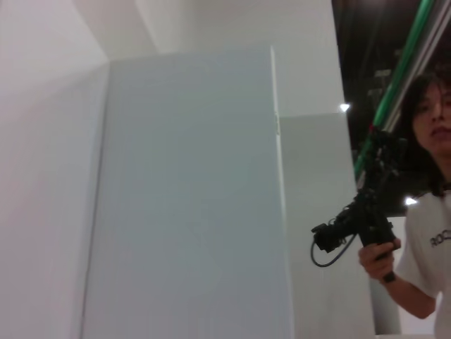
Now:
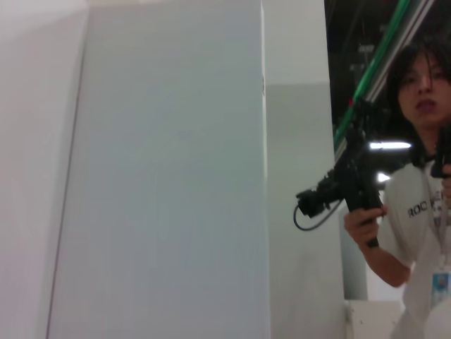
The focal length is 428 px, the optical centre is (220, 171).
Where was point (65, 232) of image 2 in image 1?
[90, 277]
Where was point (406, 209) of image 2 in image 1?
[428, 238]
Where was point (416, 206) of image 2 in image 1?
[438, 235]
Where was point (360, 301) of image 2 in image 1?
[392, 335]
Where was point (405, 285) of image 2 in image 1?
[434, 318]
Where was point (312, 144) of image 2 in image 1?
[331, 174]
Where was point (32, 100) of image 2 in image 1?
[56, 153]
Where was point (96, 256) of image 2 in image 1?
[119, 299]
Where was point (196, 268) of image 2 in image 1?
[217, 309]
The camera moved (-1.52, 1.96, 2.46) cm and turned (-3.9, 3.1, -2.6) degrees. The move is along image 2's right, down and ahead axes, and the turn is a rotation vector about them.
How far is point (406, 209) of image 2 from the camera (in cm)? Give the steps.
Same point in image 1: (428, 238)
Lens distortion: small
Without the rotation = (428, 238) rotated by (3.9, -3.1, 2.6) degrees = (396, 216)
Parallax in x = 396 − 406 = -10 px
Pixels from centre = 396 − 220 = 176 px
Depth = (focal length × move right − pixels from centre × move ahead) / parallax = (428 × (-1.52) − 176 × 2.46) / (-10) = (-650.56 − 432.96) / (-10) = -1083.52 / (-10) = 108.4 cm
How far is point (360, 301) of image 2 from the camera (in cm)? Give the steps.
Same point in image 1: (392, 335)
Lens distortion: small
Without the rotation = (392, 335) rotated by (3.9, -3.1, 2.6) degrees = (355, 306)
Parallax in x = 355 − 360 = -5 px, too small to triangulate
Estimated depth ≈ 159.5 cm
